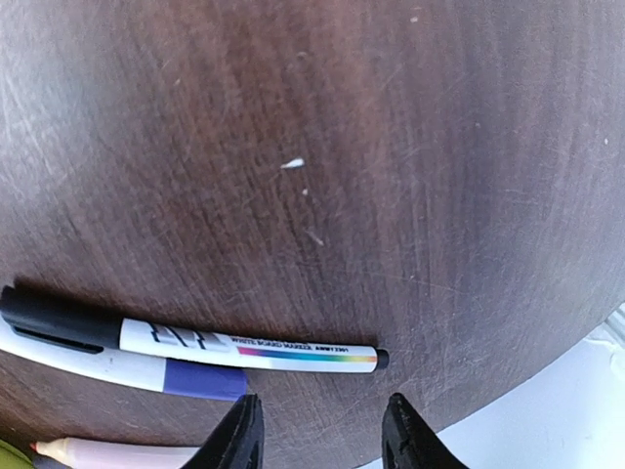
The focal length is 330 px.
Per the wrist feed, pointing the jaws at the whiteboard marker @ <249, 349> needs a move up.
